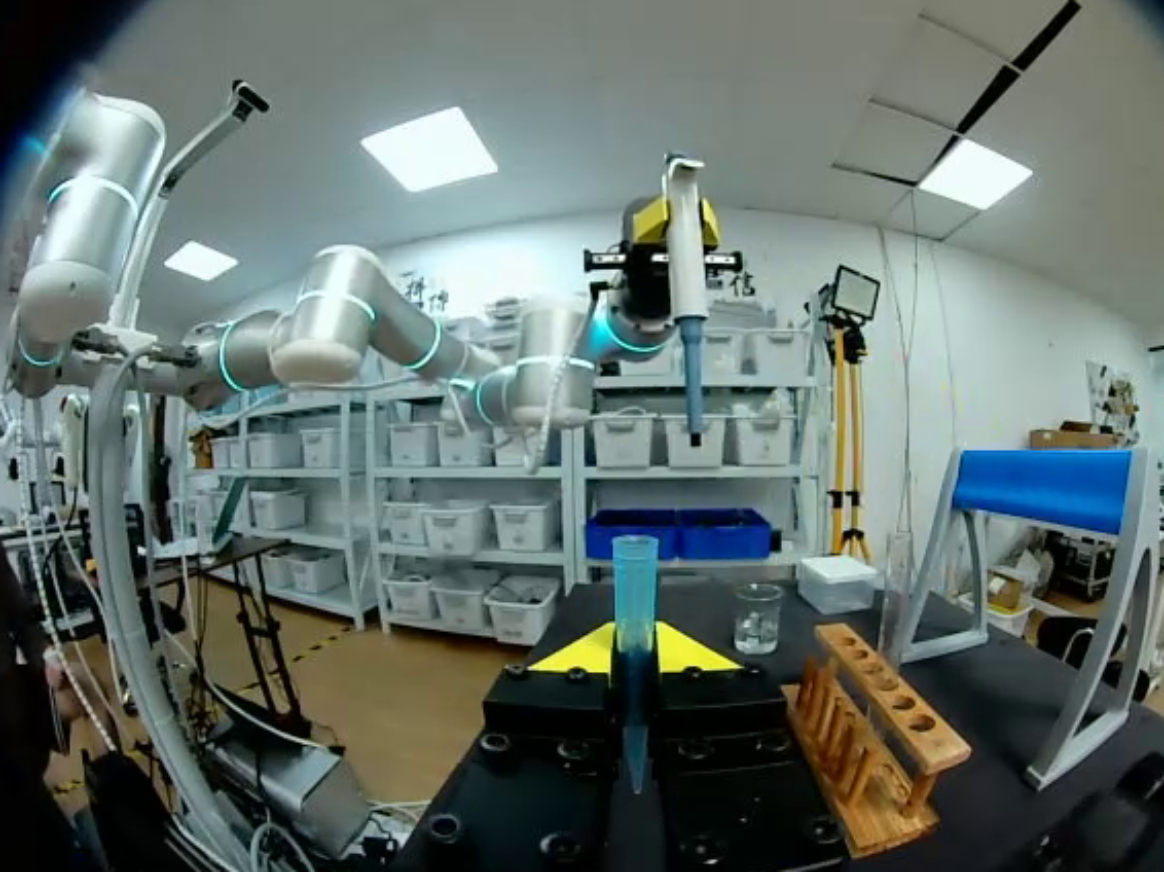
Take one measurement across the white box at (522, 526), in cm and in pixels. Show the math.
Actual size ≈ 31.3 cm
Opposite edges: (495, 529), (557, 524)
Size in the image = sqrt((557 - 495)^2 + (529 - 524)^2) = 62 px
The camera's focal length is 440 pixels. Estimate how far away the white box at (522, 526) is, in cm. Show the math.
Depth = focal length * actual size / size in the image = 440 * 31.3 / 62 = 222.1 cm
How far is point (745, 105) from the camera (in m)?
1.441
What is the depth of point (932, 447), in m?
2.398
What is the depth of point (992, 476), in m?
0.355
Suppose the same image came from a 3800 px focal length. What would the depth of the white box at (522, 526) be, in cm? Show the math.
Depth = focal length * actual size / size in the image = 3800 * 31.3 / 62 = 1918.4 cm
